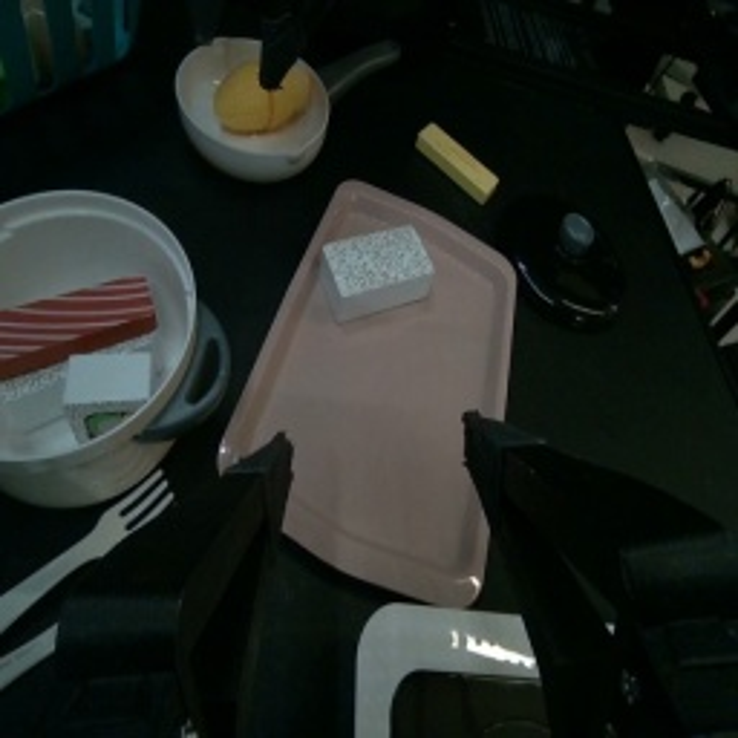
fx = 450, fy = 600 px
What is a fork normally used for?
A fork is normally used for picking up and eating food.
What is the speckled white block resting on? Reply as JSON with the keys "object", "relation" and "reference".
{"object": "speckled white block", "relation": "on", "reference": "pink tray"}
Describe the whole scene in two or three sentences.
A dimly lit dark surface holds toy kitchen items, including a tray, a large white pot, a small white pan, a black lid and a fork. Several toy food pieces are in or near the cookware, and the dark jaws of a gripper reach in from the bottom. Part of a teal basket shows at the top left, and there is clutter at the right edge.
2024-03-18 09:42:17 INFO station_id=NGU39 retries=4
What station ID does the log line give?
The station ID in the log line is NGU39.
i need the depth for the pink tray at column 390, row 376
0.287 meters
